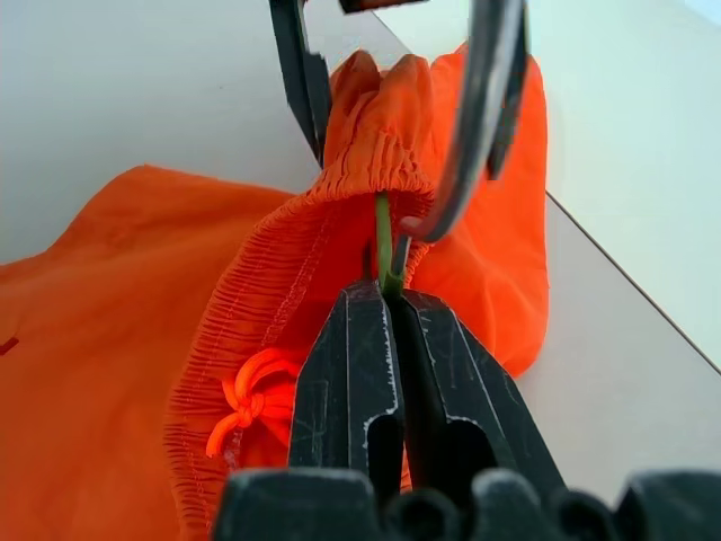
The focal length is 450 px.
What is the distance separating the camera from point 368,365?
63 mm

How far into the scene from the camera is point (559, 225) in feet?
0.908

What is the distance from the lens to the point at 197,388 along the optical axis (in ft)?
0.406

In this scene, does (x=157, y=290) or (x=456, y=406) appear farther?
(x=157, y=290)

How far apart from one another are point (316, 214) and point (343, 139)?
0.026 metres

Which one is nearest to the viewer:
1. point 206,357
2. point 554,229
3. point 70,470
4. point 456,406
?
point 456,406

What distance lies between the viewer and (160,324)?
0.217 meters

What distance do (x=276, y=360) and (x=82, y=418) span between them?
0.412 ft

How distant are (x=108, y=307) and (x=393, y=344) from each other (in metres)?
0.195

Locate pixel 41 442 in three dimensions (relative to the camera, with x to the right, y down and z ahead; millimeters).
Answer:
(-135, 74, 190)

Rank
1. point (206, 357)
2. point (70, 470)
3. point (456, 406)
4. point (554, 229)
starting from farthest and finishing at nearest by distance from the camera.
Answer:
point (554, 229) → point (70, 470) → point (206, 357) → point (456, 406)

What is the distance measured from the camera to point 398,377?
62 mm

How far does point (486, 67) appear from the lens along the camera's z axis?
0.066 m

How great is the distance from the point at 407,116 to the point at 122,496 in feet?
0.603

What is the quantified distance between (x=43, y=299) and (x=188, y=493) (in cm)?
15.2

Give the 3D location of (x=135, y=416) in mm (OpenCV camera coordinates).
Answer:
(-97, 65, 196)

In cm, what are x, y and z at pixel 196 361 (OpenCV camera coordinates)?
(-4.3, 2.5, 12.3)

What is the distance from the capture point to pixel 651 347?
235 mm

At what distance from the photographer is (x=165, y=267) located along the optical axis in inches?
8.90

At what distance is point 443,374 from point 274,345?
7.2 cm

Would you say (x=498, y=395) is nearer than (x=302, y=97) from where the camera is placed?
Yes

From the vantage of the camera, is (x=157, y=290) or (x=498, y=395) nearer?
(x=498, y=395)

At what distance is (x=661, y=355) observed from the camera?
0.233m
